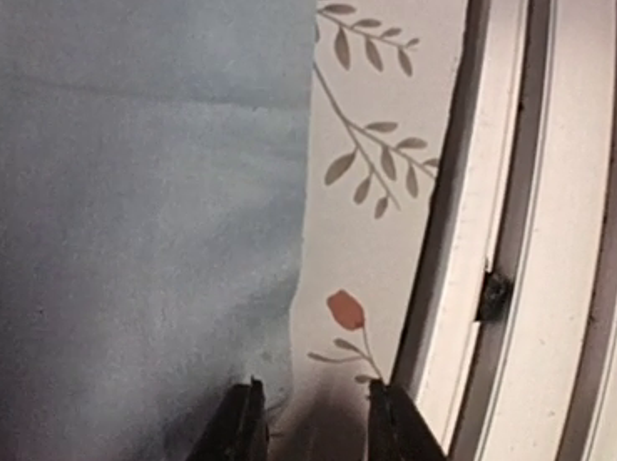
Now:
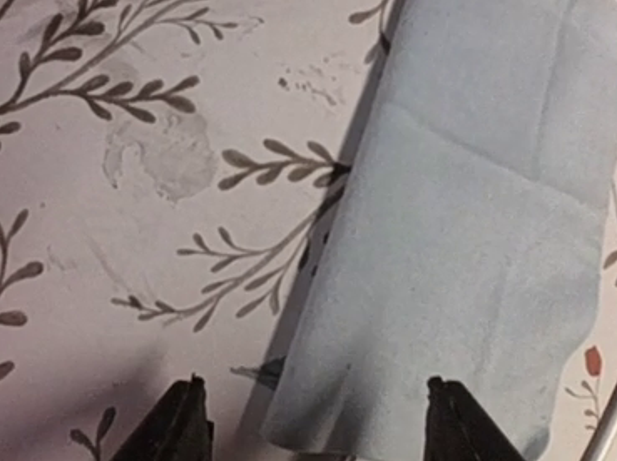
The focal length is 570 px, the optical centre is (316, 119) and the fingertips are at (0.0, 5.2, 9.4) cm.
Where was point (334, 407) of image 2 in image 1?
out of view
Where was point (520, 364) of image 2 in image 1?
[200, 337]
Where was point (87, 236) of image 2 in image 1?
out of view
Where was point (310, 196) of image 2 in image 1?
out of view
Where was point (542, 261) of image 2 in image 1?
[202, 198]
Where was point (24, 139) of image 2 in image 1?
out of view
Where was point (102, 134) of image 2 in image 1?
out of view
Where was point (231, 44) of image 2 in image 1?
out of view
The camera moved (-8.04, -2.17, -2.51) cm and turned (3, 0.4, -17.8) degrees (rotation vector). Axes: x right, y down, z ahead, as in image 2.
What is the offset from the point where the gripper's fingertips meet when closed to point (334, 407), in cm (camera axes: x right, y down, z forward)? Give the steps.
Same point in image 1: out of view, so can't triangulate
Depth ≈ 11.0 cm
Right of the camera ≈ 0.4 cm
Down from the camera ≈ 6.1 cm
From the fingertips = (right, down, depth) − fingertips = (0.4, 6.1, 11.0) − (0.0, 5.2, 9.4) = (0.4, 0.9, 1.6) cm
Between the fingers? maybe
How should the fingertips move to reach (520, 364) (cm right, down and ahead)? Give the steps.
Same point in image 1: (200, 337)
Lens distortion: too large to triangulate
Depth ≈ 12.3 cm
Right of the camera ≈ 4.9 cm
Down from the camera ≈ 5.9 cm
From the fingertips = (right, down, depth) − fingertips = (4.9, 5.9, 12.3) − (0.0, 5.2, 9.4) = (4.9, 0.7, 2.9) cm
Between the fingers? no
